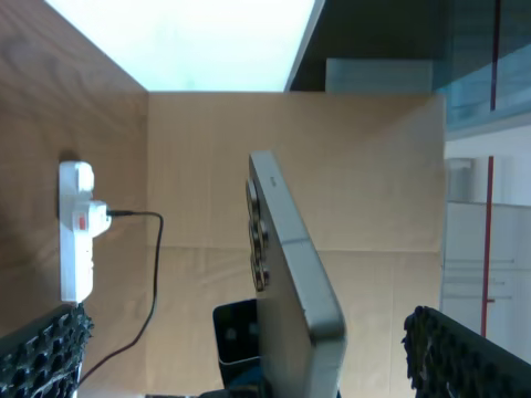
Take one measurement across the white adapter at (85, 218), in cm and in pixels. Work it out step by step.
Real size: about 20.9 cm
Edge pixels: (85, 163), (85, 299)
Apparent size = 299 - 163 = 136 px
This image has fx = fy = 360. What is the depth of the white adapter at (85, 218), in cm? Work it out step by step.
Distance = focal length * real size / apparent size = 360 * 20.9 / 136 = 55.3 cm
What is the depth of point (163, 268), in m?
0.97
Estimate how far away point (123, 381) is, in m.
0.80
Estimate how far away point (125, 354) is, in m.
0.81
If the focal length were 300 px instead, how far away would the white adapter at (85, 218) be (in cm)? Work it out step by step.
Distance = focal length * real size / apparent size = 300 * 20.9 / 136 = 46.1 cm
